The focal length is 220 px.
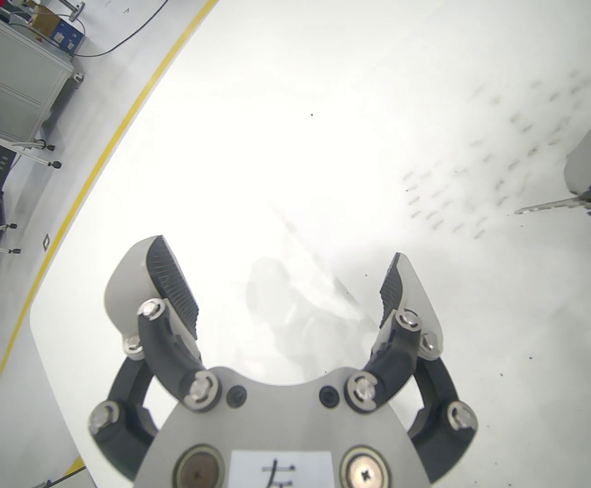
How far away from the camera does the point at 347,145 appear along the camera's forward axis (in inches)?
6.63

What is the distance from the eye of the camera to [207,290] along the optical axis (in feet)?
0.654

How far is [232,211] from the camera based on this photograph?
0.652 feet

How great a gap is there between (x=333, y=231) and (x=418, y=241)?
2.21 inches

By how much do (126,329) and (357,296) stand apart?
0.132 m

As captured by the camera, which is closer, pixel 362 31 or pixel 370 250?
pixel 370 250

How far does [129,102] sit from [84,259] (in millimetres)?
1873

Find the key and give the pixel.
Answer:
[546,206]

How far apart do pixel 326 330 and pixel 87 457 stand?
35.0 cm

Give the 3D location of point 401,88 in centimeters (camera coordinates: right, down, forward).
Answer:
(8.4, -11.6, 15.8)

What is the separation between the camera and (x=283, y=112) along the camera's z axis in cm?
19.3

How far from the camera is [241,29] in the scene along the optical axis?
0.735 ft

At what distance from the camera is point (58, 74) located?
1849mm

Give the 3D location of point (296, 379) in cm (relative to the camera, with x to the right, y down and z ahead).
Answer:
(0.7, 10.1, 16.4)

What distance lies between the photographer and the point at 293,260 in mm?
174

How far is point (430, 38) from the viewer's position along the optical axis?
0.154 m

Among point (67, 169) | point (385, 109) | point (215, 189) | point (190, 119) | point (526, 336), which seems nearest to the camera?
point (526, 336)

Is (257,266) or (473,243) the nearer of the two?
(473,243)
